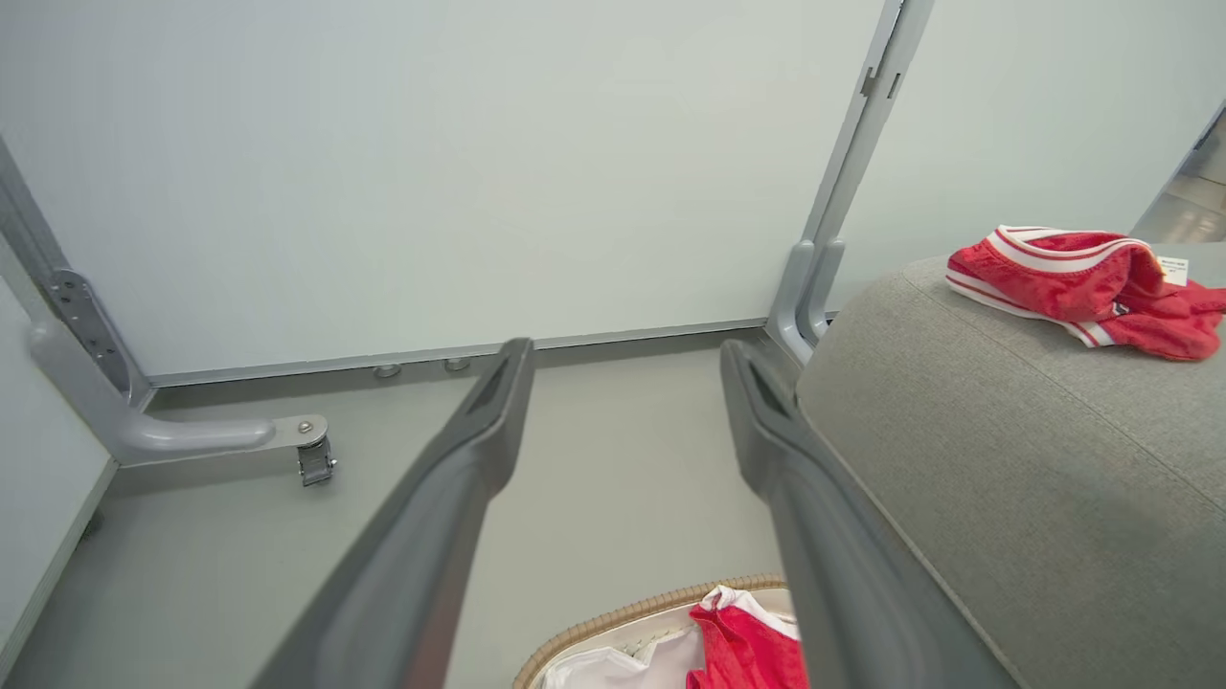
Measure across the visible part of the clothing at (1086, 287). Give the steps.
True span: about 8.8 cm
Edges: (1078, 338), (1095, 232)
Span in pixels = sqrt((1095 - 1078)^2 + (338 - 232)^2) = 107 px
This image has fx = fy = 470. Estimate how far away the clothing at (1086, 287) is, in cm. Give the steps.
Depth = focal length * true span / span in pixels = 470 * 8.8 / 107 = 38.7 cm
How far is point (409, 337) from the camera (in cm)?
65.2
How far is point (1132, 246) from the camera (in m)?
0.338
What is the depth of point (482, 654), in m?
0.448
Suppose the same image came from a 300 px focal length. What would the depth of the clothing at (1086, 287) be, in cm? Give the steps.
Depth = focal length * true span / span in pixels = 300 * 8.8 / 107 = 24.7 cm
